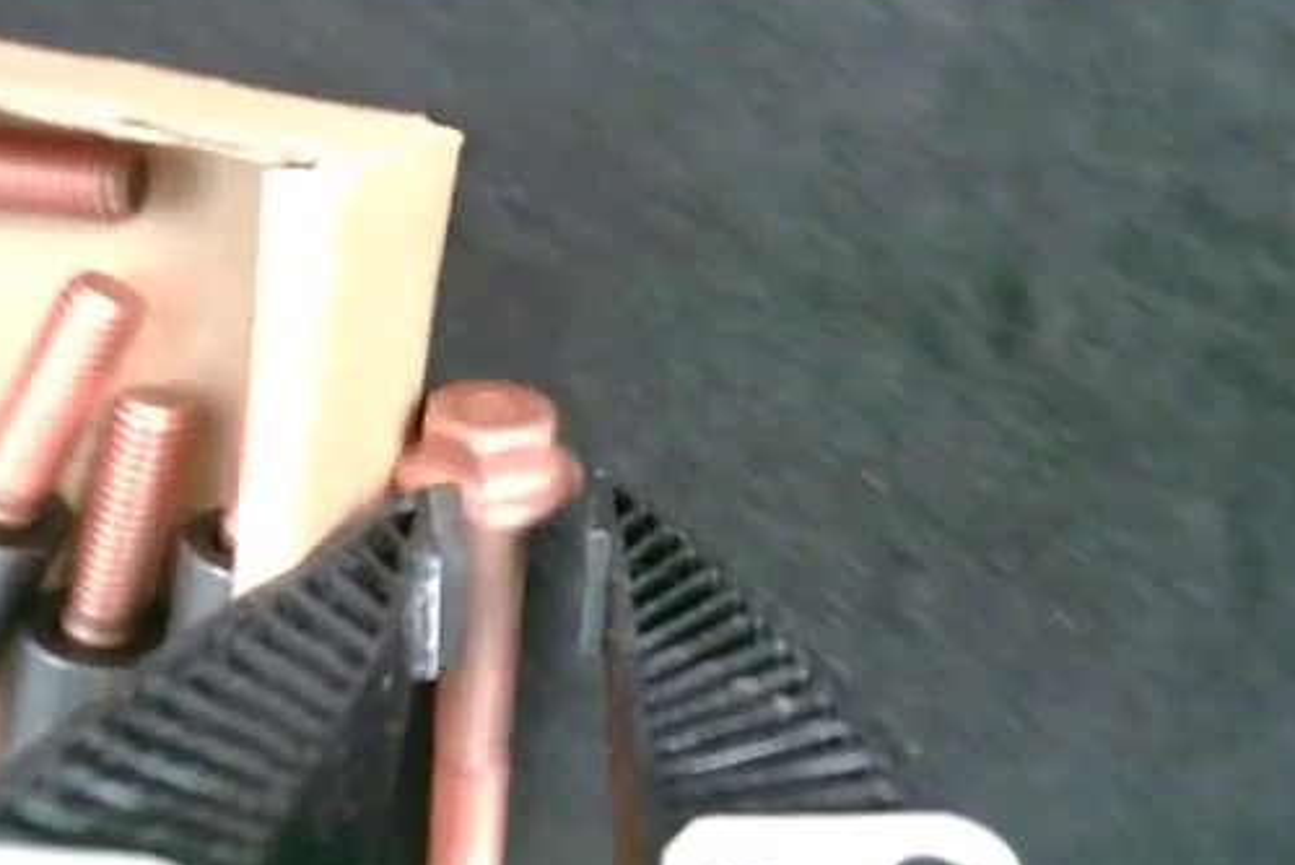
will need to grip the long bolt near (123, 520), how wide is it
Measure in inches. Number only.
0.4

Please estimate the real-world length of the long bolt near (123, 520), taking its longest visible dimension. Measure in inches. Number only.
1.4

